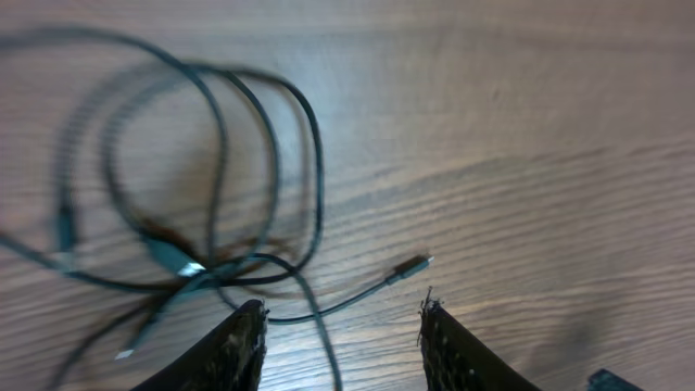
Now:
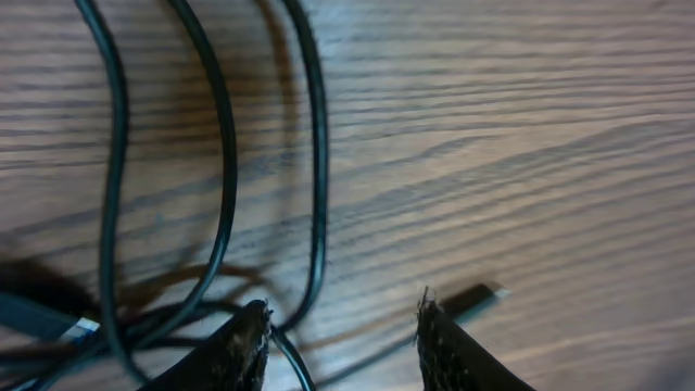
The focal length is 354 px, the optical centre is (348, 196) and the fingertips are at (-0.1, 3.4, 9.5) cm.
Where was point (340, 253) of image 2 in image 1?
[331, 232]
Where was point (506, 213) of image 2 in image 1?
[429, 210]
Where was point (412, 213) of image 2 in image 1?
[372, 209]
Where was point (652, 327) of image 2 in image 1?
[551, 295]
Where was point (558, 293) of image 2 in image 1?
[474, 266]
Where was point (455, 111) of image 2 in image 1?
[390, 151]
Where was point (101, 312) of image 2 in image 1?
[203, 261]
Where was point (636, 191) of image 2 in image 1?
[512, 197]
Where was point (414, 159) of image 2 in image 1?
[370, 177]
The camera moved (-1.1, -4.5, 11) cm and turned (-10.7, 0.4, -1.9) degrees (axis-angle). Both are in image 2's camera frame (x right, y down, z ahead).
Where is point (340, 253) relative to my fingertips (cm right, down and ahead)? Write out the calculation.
Same point in image 1: (331, 232)
Lens distortion: small
With the camera's turn undone = (331, 232) rotated by (10.7, -0.4, 1.9) degrees = (328, 165)
Parallax in y = 165 - 253 = -88 px
Pixels from centre = 165 - 196 = -31 px
Depth = (focal length * move down - pixels from centre * move ahead) / parallax = (354 * (-4.5) - (-31) * 11) / (-88) = (-1593 - (-341)) / (-88) = -1252 / (-88) = 14.2 cm
Right of the camera = (x - centre x) * depth / focal length = (340 - 348) * 14.2 / 354 = -0.3 cm
Down from the camera = (y - centre y) * depth / focal length = (253 - 196) * 14.2 / 354 = 2.3 cm
Offset = (right, down, depth) - fingertips = (-0.3, 2.3, 14.2) - (-0.1, 3.4, 9.5) = (-0.2, -1.1, 4.7) cm
If I closed now, would that point be between the fingertips? no
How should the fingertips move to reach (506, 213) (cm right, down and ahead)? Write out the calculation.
Same point in image 1: (429, 210)
Lens distortion: small
With the camera's turn undone = (429, 210) rotated by (10.7, -0.4, 1.9) degrees = (428, 146)
Parallax in x = 428 - 506 = -78 px
Pixels from centre = 428 - 348 = 80 px
Depth = (focal length * move right - pixels from centre * move ahead) / parallax = (354 * (-1.1) - 80 * 11) / (-78) = (-389.4 - 880) / (-78) = -1269.4 / (-78) = 16.3 cm
Right of the camera = (x - centre x) * depth / focal length = (506 - 348) * 16.3 / 354 = 7.3 cm
Down from the camera = (y - centre y) * depth / focal length = (213 - 196) * 16.3 / 354 = 0.8 cm
Offset = (right, down, depth) - fingertips = (7.3, 0.8, 16.3) - (-0.1, 3.4, 9.5) = (7.4, -2.6, 6.8) cm
If I closed now, would that point be between the fingertips? no
